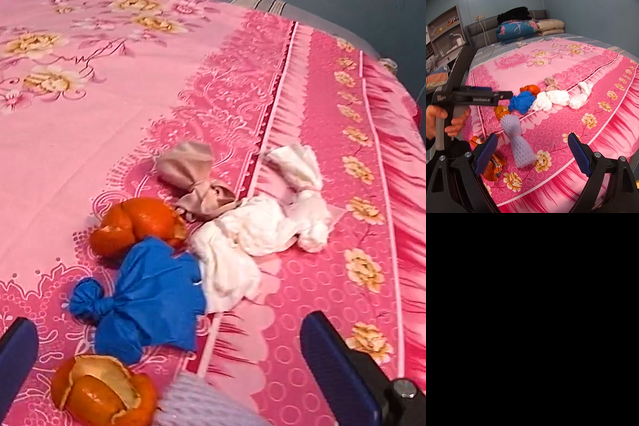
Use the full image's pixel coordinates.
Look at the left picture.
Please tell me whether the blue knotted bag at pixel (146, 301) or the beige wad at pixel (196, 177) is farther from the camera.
the beige wad

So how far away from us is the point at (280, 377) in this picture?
223 mm

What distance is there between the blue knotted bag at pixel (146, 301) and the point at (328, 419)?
163 mm

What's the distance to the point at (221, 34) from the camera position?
655 mm

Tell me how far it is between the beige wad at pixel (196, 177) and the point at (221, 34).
496 mm

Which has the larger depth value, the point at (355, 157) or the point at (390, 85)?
the point at (390, 85)

